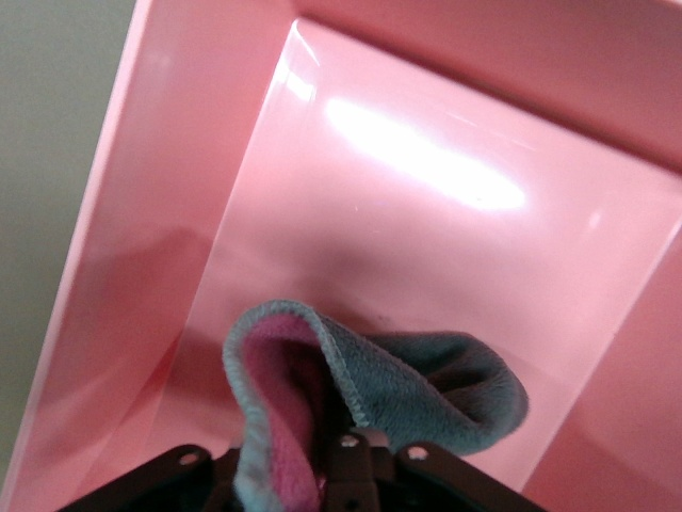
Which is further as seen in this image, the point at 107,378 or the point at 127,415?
the point at 127,415

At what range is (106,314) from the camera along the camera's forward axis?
0.168 m

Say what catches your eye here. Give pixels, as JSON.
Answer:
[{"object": "cloth", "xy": [426, 380]}]

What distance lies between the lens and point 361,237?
22.5 cm

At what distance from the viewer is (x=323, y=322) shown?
0.143 meters

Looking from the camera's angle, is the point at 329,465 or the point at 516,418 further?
the point at 516,418

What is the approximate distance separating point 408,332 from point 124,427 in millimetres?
169

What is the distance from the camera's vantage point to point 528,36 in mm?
157

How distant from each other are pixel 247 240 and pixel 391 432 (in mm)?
133

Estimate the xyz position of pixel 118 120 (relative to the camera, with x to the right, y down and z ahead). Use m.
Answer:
(-0.071, -0.044, 0.130)

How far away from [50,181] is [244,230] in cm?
12.0

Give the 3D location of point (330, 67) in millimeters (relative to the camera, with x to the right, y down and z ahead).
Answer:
(-7, -97, 210)

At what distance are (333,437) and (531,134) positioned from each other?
17.6cm

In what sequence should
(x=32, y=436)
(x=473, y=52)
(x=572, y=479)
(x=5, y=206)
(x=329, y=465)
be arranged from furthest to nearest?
(x=5, y=206) > (x=572, y=479) > (x=473, y=52) > (x=32, y=436) > (x=329, y=465)

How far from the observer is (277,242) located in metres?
0.229

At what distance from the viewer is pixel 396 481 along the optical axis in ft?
0.349

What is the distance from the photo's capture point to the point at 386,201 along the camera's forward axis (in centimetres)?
22.1

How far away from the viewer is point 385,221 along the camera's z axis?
22.3cm
